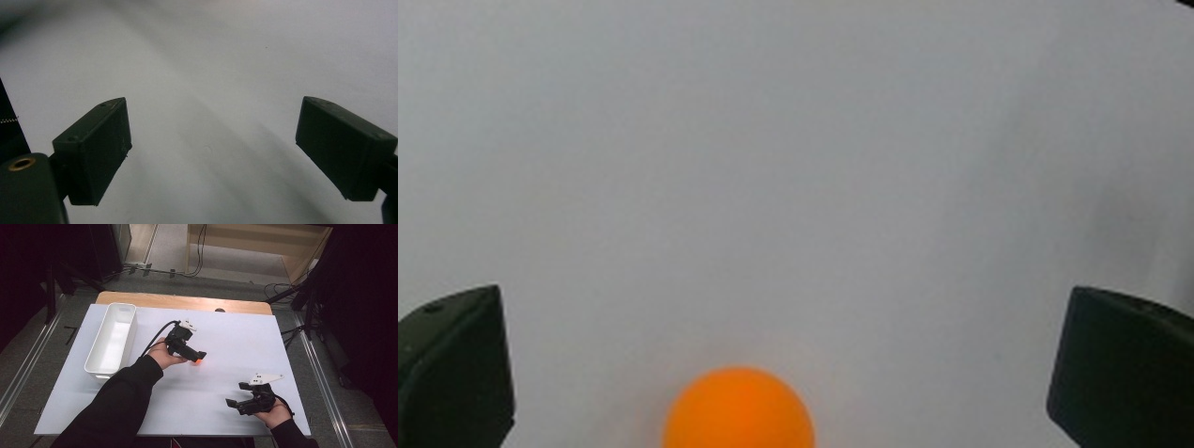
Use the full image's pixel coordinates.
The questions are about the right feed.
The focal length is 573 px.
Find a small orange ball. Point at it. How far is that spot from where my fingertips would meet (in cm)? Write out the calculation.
Where the fingertips would meet: at (772, 333), depth ≈ 11.2 cm
Small orange ball: at (736, 443), depth ≈ 13.7 cm
Ahead = object depth - fingertip depth = 13.7 - 11.2 = 2.5 cm
Right of the fingertips ≈ -0.6 cm
Down from the fingertips ≈ 2.8 cm
Straight-line distance = sqrt(ahead^2 + right^2 + down^2) = sqrt(2.5^2 + (-0.6)^2 + 2.8^2) = 3.8 cm
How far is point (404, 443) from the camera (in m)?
0.065
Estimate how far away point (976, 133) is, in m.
0.246
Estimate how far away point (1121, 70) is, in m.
0.281
